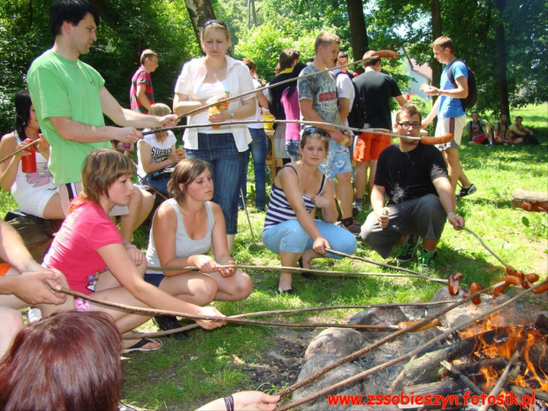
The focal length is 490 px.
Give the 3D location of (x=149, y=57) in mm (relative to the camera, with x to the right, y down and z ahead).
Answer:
(-2061, -2450, 8094)

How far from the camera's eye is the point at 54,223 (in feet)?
13.4

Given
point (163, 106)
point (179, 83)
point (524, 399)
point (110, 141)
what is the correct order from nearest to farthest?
point (524, 399) < point (110, 141) < point (179, 83) < point (163, 106)

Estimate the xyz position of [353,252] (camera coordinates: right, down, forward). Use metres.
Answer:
(0.78, 0.46, 4.75)

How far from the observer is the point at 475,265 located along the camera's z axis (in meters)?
4.87

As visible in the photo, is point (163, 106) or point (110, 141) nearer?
point (110, 141)

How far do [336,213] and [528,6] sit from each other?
16137 mm

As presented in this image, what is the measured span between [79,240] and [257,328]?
5.00ft

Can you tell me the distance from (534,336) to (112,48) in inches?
682

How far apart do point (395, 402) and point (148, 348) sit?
1.78 metres

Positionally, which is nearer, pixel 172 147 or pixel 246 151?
pixel 246 151

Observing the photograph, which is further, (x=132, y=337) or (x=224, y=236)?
(x=224, y=236)

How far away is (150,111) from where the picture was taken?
18.2ft

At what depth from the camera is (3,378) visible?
1322 mm

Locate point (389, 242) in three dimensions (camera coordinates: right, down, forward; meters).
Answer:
(1.16, 0.37, 4.89)

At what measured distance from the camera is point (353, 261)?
5109mm

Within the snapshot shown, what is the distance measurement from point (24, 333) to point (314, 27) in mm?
29202

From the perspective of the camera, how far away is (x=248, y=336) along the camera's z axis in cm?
360

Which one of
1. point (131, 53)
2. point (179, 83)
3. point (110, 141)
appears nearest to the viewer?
point (110, 141)

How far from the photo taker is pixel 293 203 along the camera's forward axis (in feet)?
13.9

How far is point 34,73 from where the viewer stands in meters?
3.22

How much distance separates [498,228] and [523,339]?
3.52 m

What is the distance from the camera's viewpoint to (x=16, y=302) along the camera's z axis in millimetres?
2908
